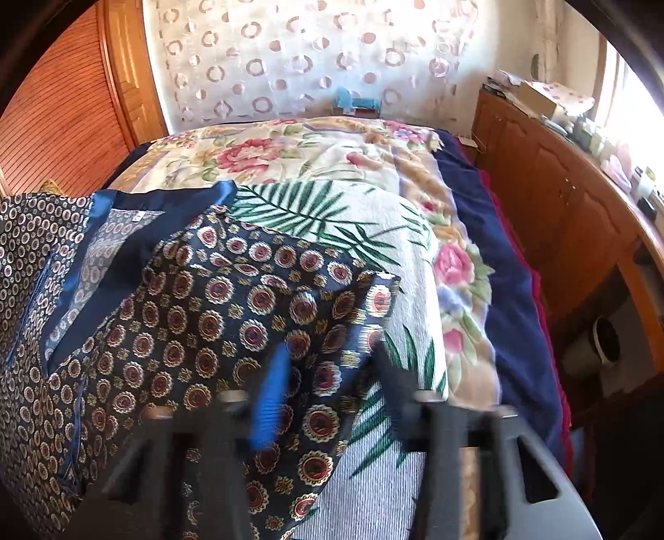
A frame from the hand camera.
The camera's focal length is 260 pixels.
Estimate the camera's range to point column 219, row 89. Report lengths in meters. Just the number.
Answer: 1.251
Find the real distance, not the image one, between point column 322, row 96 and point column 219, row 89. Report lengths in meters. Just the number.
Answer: 0.699
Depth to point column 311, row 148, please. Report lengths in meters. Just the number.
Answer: 0.769
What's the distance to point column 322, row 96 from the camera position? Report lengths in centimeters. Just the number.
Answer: 138.8
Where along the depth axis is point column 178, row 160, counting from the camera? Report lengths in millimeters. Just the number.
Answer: 806
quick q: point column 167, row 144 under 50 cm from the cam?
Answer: No.
